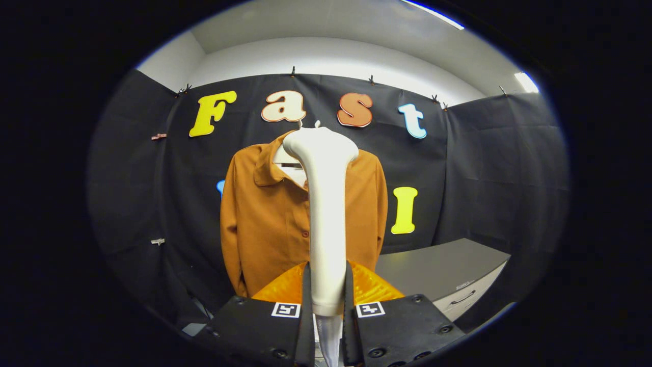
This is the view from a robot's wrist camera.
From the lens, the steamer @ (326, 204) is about 5 in away.
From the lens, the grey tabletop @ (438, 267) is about 15 in away.
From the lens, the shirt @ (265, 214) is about 14 in away.
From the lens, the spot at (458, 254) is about 17 in away.
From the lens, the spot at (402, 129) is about 34 in away.
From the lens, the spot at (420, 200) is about 37 in away.
